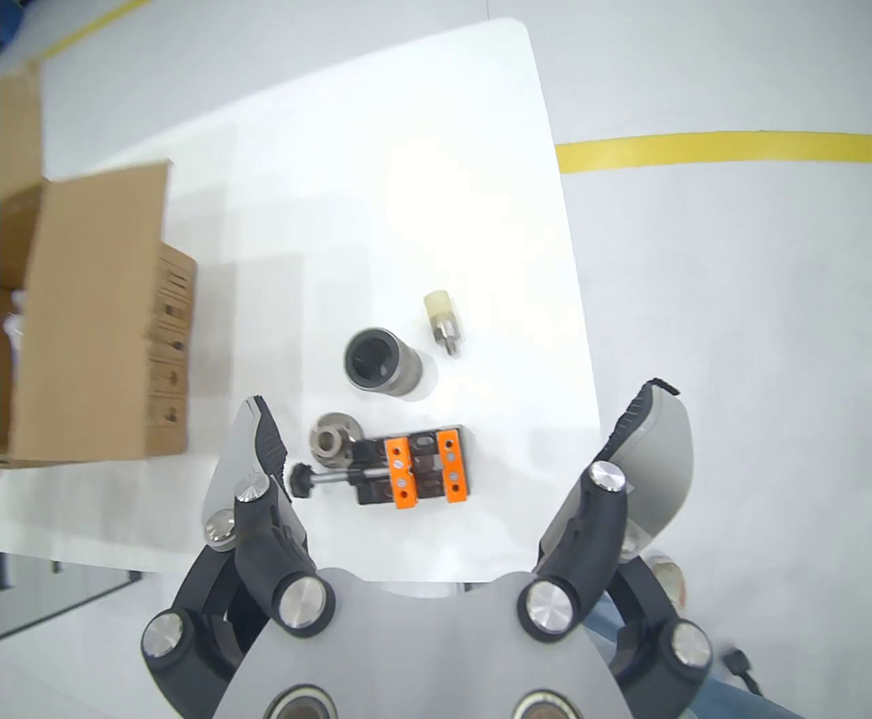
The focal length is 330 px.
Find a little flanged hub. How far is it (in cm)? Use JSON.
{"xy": [330, 440], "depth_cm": 32.2}
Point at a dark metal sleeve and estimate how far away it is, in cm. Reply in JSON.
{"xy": [380, 360], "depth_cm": 28.6}
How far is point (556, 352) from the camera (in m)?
0.301
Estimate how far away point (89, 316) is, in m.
0.233
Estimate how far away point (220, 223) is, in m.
0.405
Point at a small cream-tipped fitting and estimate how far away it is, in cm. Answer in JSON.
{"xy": [444, 321], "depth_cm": 30.5}
